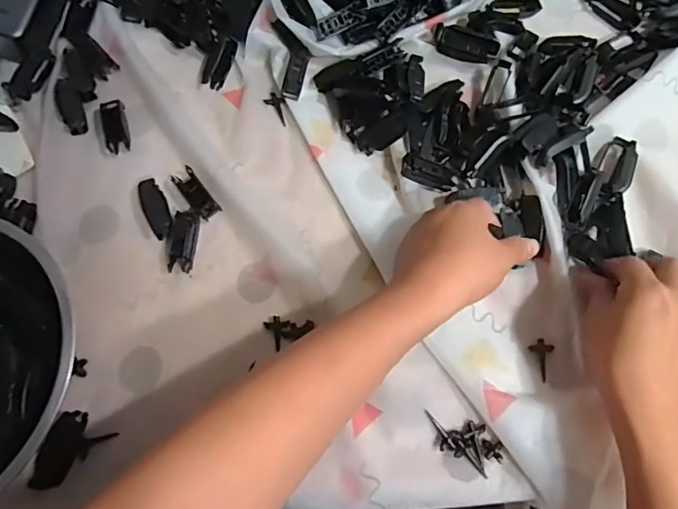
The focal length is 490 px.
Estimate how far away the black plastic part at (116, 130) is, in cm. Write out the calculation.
Endpoints: (107, 101), (118, 154)
Actual size ≈ 4.7 cm
Apparent size = sqrt((118 - 107)^2 + (154 - 101)^2) = 54 px
Distance from the camera = focal length * actual size / apparent size = 490 * 4.7 / 54 = 42.6 cm
